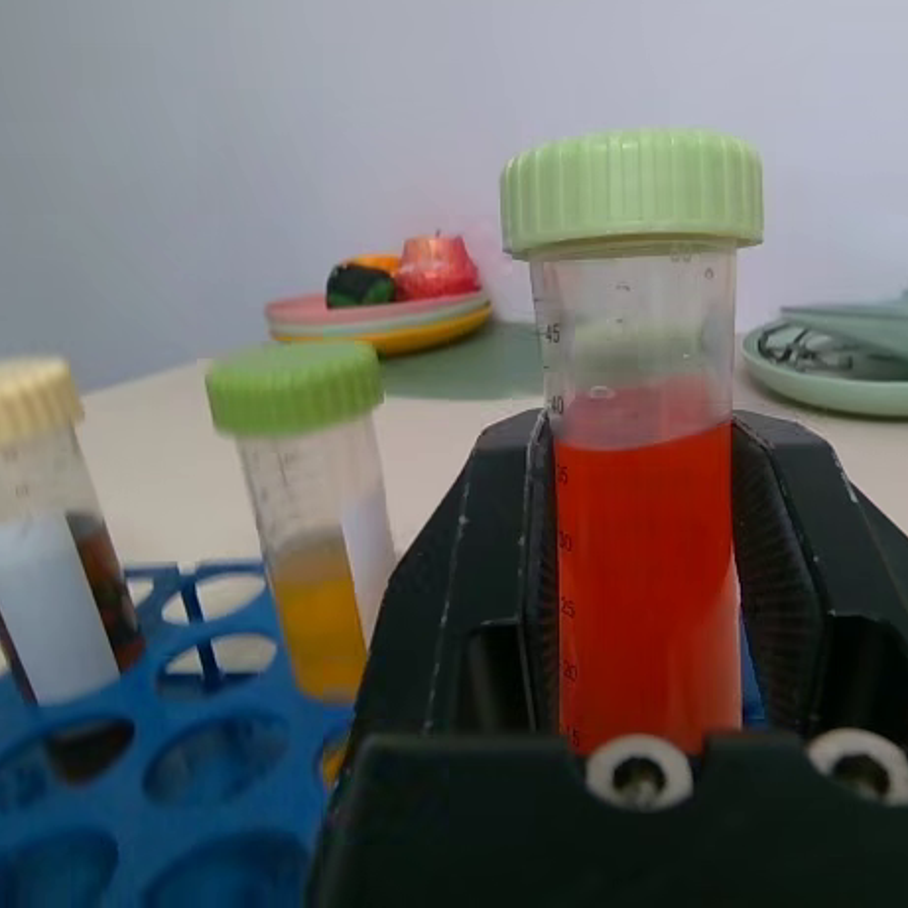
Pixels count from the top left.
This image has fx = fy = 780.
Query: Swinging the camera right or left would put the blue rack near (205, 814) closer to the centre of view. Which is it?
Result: left
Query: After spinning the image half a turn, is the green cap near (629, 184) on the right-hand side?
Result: no
